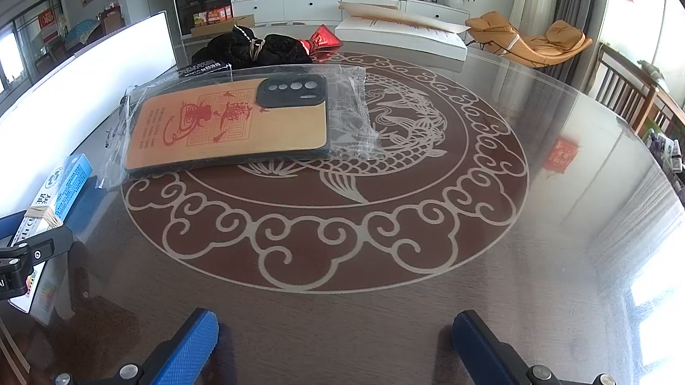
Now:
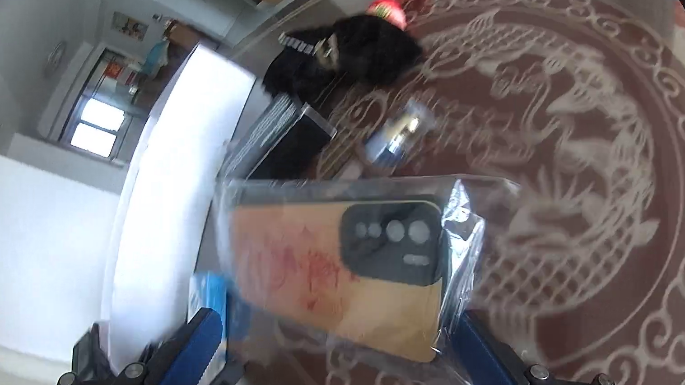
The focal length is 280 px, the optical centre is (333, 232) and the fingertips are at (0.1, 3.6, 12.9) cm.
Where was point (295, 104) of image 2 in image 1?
[220, 63]
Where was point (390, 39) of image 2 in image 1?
[299, 52]
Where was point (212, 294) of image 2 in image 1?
[75, 173]
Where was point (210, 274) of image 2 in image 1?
[83, 156]
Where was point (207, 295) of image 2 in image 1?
[70, 173]
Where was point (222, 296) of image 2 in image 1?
[84, 177]
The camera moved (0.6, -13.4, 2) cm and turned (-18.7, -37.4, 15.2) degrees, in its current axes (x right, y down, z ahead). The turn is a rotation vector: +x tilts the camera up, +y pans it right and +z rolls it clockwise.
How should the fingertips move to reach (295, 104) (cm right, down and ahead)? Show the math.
Same point in image 1: (220, 63)
Lens distortion: too large to triangulate
Depth ≈ 18.9 cm
Right of the camera ≈ -2.7 cm
Down from the camera ≈ -9.4 cm
From the fingertips = (right, down, depth) − fingertips = (-2.7, -9.4, 18.9) − (0.1, 3.6, 12.9) = (-2.8, -13.0, 6.0) cm
Would closing now pinch that exact spot? no
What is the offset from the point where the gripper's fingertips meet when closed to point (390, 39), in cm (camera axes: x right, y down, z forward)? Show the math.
Same point in image 1: (299, 52)
Lens distortion: large, but it has little effect on this depth
With the camera's turn undone = (299, 52) rotated by (18.7, 37.4, -15.2) degrees = (429, -155)
Disparity in y = -155 − 39 = -194 px
Pixels from centre = -155 − 232 = -387 px
Depth = (focal length × move down − pixels from centre × move ahead) / disparity = (280 × (-13.4) − (-387) × 2) / (-194) = (-3752 − (-774)) / (-194) = -2978 / (-194) = 15.4 cm
Right of the camera ≈ 3.9 cm
Down from the camera ≈ -13.1 cm
From the fingertips = (right, down, depth) − fingertips = (3.9, -13.1, 15.4) − (0.1, 3.6, 12.9) = (3.8, -16.7, 2.5) cm
Would closing now pinch that exact spot? no
